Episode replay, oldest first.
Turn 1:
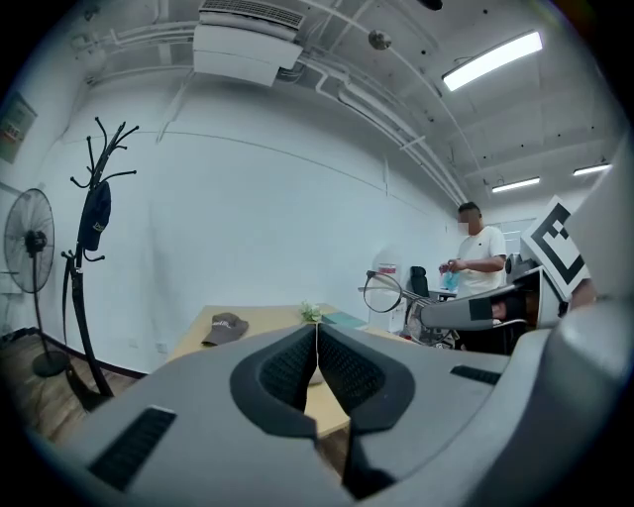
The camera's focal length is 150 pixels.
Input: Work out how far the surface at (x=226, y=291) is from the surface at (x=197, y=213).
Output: 2.4 feet.
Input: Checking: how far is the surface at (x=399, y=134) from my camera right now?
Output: 6.2 feet.
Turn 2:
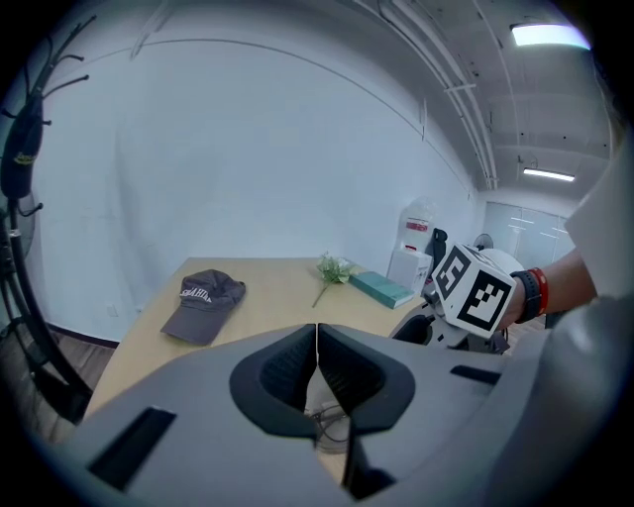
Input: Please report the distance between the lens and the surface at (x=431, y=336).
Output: 0.5 feet.
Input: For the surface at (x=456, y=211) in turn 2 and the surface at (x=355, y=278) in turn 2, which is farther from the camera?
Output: The surface at (x=456, y=211) in turn 2.
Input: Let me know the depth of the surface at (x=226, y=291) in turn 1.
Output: 3.8 feet.
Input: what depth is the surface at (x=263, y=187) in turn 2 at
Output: 2.8 feet.
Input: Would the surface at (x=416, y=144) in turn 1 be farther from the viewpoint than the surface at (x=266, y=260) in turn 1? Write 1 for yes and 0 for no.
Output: 1
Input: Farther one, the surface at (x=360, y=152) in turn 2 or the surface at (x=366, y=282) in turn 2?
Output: The surface at (x=360, y=152) in turn 2.
